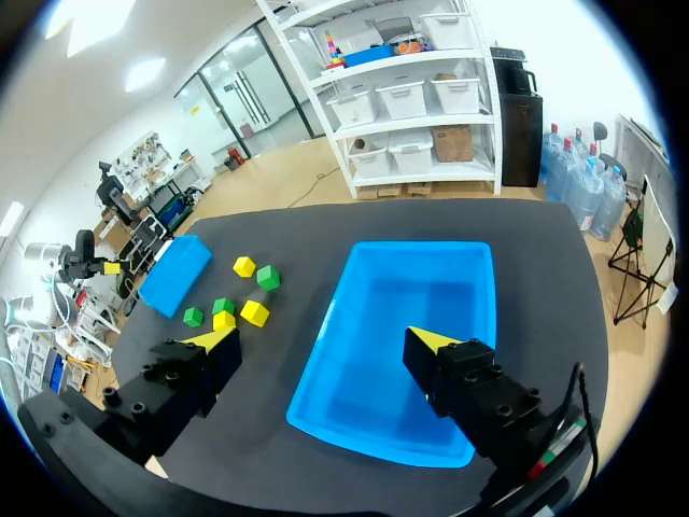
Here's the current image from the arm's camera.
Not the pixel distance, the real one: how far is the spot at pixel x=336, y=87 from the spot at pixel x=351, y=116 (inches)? Around 21 inches.
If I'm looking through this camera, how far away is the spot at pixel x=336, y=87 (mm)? The camera is 1524 millimeters from the spot at pixel x=336, y=87.
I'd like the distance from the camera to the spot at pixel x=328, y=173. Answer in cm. It's roughly 223 centimeters from the lens.
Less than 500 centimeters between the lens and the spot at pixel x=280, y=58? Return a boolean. true
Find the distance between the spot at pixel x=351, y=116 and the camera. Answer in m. Depth: 1.29 meters.
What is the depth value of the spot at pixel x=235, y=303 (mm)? Approximately 416 millimeters.
